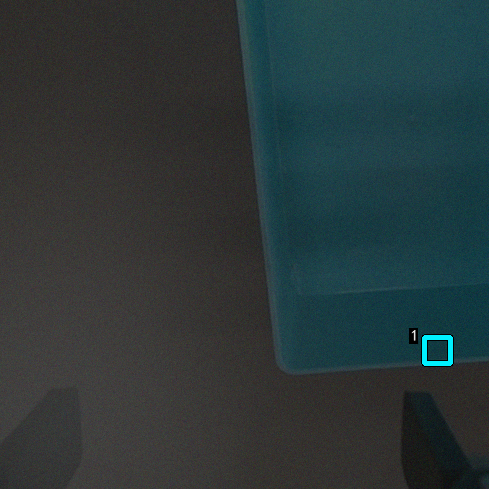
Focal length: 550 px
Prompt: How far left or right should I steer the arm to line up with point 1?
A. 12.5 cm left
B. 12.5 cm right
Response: B.

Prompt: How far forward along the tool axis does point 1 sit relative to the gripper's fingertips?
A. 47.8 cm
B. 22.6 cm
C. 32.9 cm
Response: B.

